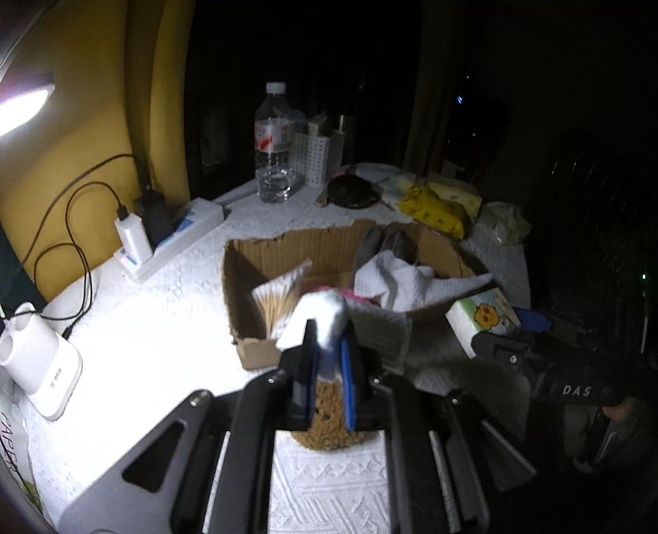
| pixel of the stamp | can't see any stamp |
